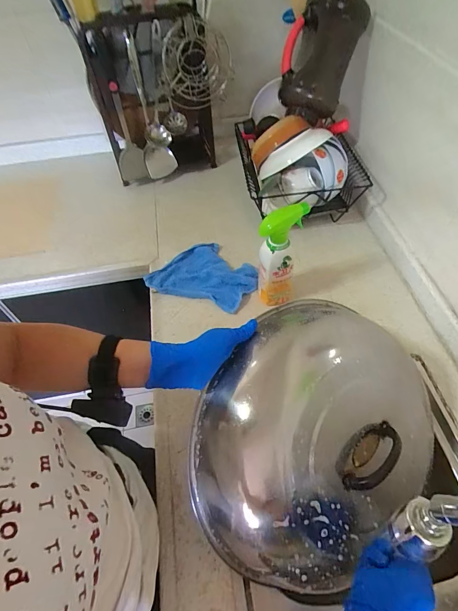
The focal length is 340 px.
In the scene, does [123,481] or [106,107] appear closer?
[123,481]

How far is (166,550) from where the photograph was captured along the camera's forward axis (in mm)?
499

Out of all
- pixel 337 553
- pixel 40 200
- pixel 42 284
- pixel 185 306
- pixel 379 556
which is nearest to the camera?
pixel 379 556

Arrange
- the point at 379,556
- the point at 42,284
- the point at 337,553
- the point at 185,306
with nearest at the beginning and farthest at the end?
the point at 379,556, the point at 337,553, the point at 185,306, the point at 42,284

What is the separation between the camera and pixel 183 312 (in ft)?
2.484

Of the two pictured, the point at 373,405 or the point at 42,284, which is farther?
the point at 42,284

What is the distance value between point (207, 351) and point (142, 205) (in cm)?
73.5

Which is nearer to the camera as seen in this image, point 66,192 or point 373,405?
point 373,405

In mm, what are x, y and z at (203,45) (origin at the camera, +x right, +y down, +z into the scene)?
(-62, -639, 838)

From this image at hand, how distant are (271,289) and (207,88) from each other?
0.562 meters

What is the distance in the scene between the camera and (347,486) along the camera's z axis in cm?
43.6

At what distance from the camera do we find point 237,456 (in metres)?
0.457

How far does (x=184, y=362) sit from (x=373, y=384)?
26.1 cm

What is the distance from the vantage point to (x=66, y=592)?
0.233 metres

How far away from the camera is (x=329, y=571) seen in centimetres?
41.9

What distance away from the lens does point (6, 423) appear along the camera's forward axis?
25.1cm

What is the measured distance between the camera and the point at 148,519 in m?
0.445

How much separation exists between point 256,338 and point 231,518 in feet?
0.789

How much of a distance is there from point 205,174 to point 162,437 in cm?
76.3

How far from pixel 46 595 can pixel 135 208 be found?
975 millimetres

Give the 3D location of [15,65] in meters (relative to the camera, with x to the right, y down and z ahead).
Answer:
(-0.567, -0.638, 0.906)

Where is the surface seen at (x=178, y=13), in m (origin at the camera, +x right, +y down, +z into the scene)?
(-0.114, -0.655, 0.765)

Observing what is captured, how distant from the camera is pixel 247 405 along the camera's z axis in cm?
47.2
